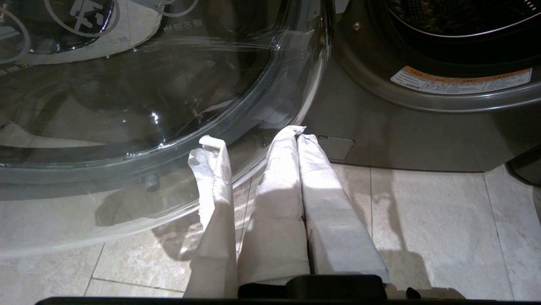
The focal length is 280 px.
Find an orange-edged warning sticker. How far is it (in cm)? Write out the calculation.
Pixel: (461, 80)
Opposite edges: (390, 80), (528, 82)
Apparent size = √((528 - 390)² + (82 - 80)²) = 138 px
Physical size ≈ 24.4 cm
Depth = focal length × physical size / apparent size = 280 × 24.4 / 138 = 49.5 cm
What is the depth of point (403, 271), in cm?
67.0
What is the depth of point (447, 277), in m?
0.664
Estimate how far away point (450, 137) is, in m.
0.615
